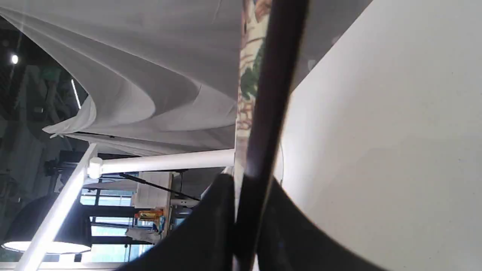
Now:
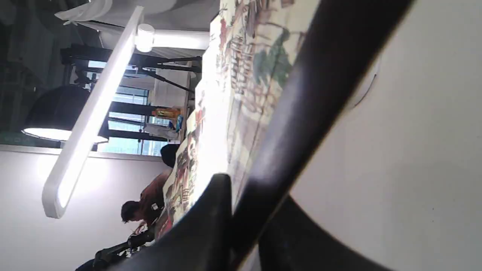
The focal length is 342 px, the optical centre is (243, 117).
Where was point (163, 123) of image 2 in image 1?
[149, 224]
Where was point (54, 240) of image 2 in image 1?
out of view
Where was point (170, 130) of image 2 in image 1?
[153, 232]
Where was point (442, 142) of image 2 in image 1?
hidden
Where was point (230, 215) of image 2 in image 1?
on the gripper
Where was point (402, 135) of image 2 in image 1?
hidden
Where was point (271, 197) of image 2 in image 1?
on the gripper
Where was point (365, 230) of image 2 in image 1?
out of view
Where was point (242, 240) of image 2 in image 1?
on the gripper
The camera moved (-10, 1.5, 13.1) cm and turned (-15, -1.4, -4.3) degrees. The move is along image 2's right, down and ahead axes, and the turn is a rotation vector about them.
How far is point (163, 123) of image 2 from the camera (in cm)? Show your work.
Match in image 1: (149, 224)
Lens distortion: small
With the camera's turn undone = (149, 224) rotated by (15, 1.4, 4.3) degrees = (158, 124)
Parallax in x = 158 - 163 = -5 px, too small to triangulate
Depth: about 308.6 cm
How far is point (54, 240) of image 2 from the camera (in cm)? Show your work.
Match in image 1: out of view, so can't triangulate
Depth: about 308.5 cm
